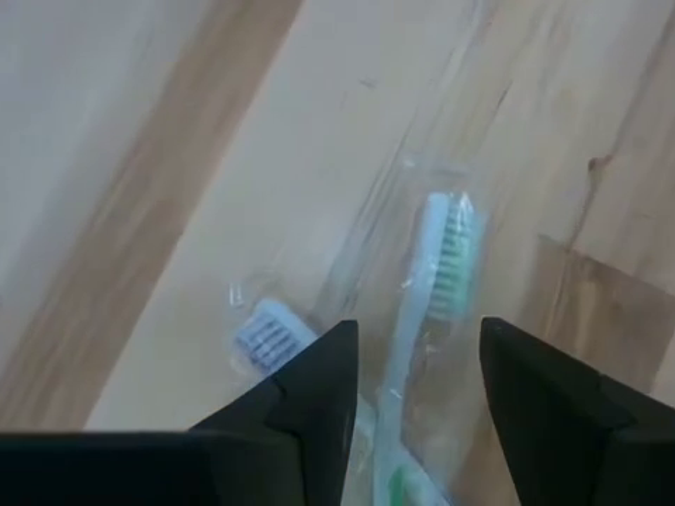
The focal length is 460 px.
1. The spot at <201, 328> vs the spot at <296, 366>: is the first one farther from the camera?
yes
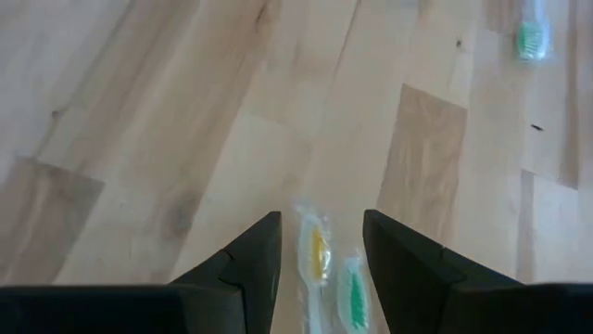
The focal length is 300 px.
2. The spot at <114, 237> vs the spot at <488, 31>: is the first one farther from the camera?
no
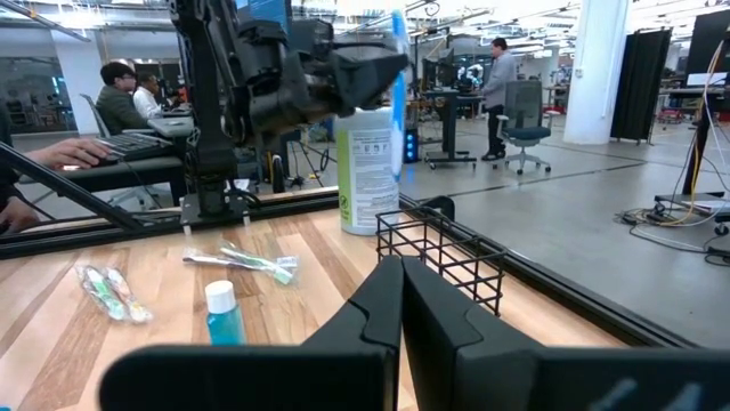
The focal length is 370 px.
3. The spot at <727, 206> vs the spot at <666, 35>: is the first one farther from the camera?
no
